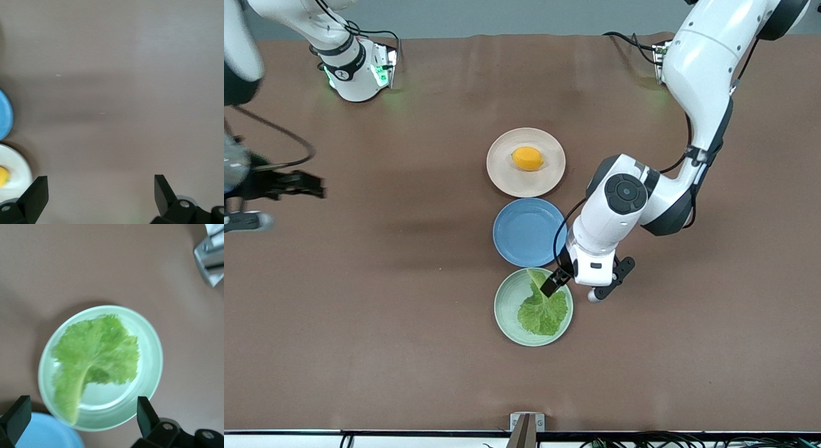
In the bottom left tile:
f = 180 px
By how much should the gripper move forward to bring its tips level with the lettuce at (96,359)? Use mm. Approx. 111 millimeters.
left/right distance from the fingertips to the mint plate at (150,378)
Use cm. Maybe 10.5 centimeters to the right.
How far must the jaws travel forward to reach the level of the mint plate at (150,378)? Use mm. About 148 millimeters along the axis.
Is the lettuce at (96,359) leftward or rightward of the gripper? Right, as far as I can tell.
